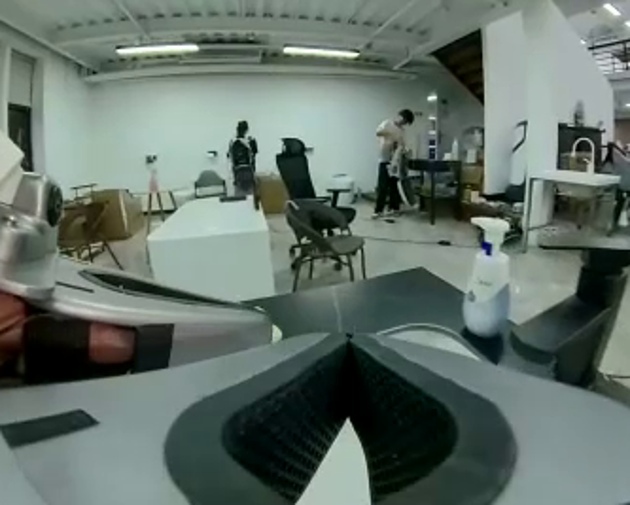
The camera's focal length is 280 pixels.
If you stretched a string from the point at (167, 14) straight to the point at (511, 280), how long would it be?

About 4.82 meters apart.

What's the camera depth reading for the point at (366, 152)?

It's 5.27 meters away.

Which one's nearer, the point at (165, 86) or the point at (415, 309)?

That's the point at (415, 309).

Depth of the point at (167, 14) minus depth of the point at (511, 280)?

The point at (167, 14) is farther by 0.76 meters.

